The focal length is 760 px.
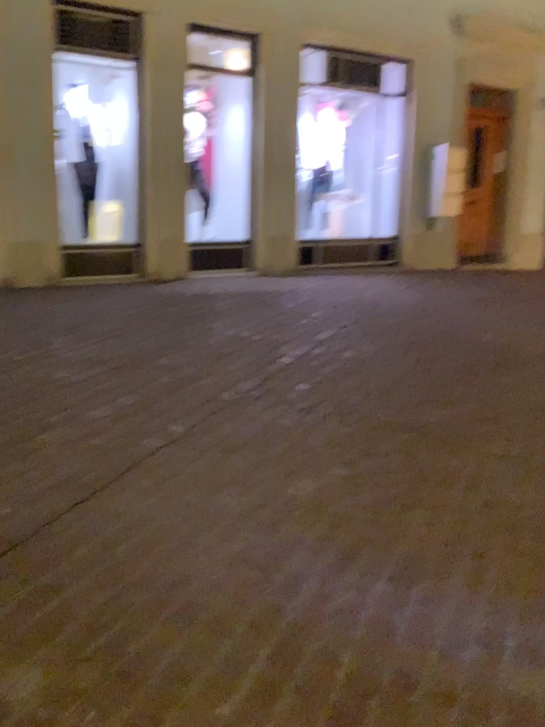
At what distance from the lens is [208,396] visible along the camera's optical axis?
4236 mm

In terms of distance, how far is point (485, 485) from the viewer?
3.54 m

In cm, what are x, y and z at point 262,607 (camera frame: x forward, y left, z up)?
(244, 3, -76)

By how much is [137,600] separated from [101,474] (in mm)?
861

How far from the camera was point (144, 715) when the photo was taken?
191cm

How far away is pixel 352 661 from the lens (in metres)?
2.24

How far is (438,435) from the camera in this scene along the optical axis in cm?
412

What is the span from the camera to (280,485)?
328cm

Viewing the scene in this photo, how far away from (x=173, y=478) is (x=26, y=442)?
0.70 metres

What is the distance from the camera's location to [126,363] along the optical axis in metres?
4.57

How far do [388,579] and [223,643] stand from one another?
727mm

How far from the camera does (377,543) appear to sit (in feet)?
9.63

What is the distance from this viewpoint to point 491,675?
2.28 meters

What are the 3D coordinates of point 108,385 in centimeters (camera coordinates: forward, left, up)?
(418, 90, -12)

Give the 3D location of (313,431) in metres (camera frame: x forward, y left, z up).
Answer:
(3.95, -0.21, -0.35)
